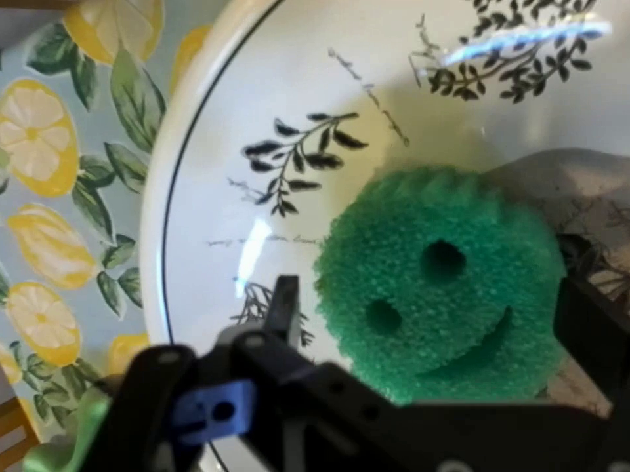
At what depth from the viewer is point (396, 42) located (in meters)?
0.169

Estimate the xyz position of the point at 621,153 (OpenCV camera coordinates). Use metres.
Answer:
(0.109, -0.030, 0.166)

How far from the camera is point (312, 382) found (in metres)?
0.092

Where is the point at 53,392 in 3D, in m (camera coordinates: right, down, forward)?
(-0.220, 0.132, 0.419)

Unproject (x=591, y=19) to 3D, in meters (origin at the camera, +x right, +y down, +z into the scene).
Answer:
(0.088, -0.069, 0.148)

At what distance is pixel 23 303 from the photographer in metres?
0.393

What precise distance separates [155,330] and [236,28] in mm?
135

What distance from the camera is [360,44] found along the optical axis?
169mm

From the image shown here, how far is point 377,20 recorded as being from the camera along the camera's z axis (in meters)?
0.161

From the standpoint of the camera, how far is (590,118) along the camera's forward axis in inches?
6.52

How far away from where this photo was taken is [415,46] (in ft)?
0.558

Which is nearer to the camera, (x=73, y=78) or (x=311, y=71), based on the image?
(x=311, y=71)

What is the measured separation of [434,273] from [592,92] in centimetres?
8.3

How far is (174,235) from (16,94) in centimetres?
19.7

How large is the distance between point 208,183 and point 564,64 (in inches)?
5.49

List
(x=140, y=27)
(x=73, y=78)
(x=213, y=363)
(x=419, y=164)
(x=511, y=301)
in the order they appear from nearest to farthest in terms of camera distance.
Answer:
(x=213, y=363) → (x=511, y=301) → (x=419, y=164) → (x=140, y=27) → (x=73, y=78)

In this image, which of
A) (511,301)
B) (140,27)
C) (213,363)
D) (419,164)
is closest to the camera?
(213,363)

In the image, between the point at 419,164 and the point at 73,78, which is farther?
the point at 73,78

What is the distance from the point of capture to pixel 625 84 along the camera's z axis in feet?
0.512

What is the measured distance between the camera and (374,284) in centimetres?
17.8

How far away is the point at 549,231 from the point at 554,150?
31mm

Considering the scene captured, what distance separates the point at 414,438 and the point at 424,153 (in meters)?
0.141

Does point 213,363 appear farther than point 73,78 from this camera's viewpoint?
No
